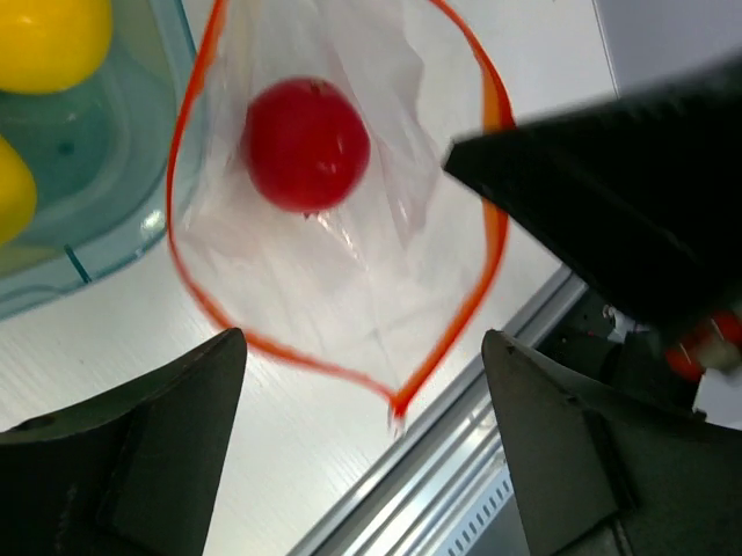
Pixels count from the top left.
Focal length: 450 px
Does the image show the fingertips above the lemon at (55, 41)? no
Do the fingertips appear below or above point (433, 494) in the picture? above
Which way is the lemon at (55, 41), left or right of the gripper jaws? left
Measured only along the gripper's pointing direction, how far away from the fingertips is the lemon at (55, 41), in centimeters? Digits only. 11.3
